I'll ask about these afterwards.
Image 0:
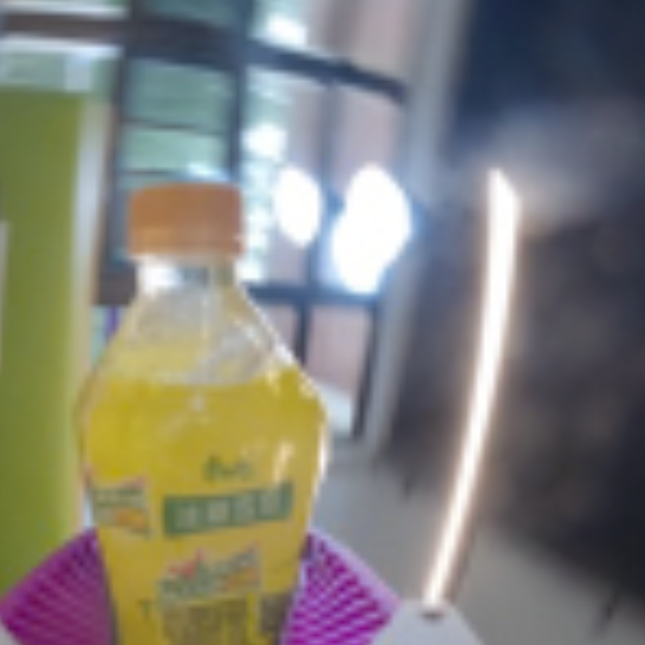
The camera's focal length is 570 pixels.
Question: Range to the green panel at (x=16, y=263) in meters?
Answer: approximately 0.97 m

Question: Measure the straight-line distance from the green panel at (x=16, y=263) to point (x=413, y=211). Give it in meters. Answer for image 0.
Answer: approximately 1.36 m

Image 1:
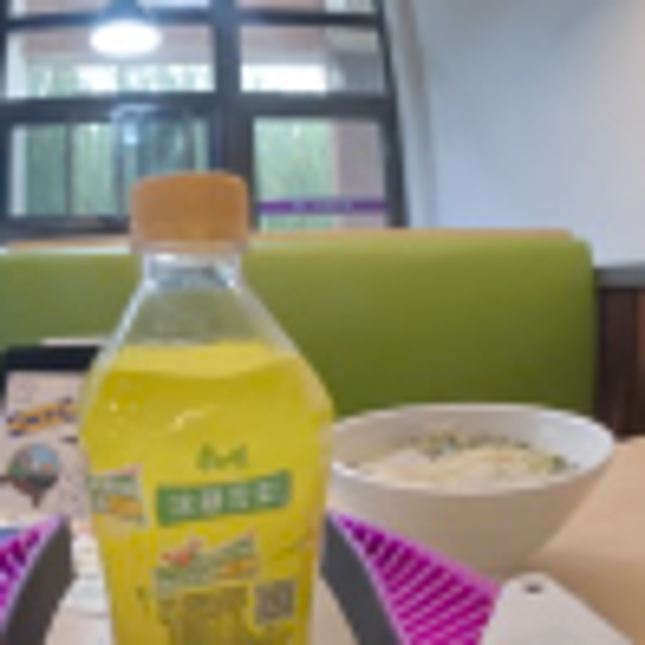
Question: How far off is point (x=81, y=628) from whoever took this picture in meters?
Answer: approximately 0.27 m

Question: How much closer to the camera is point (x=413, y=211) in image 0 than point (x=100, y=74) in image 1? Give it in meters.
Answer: 0.59 m

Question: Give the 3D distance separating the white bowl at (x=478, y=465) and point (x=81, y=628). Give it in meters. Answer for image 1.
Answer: approximately 0.27 m

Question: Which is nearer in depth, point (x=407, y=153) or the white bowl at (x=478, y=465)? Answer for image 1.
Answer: the white bowl at (x=478, y=465)

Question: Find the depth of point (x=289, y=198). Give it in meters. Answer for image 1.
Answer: approximately 2.87 m

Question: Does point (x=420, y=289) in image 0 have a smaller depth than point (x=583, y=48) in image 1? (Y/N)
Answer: N

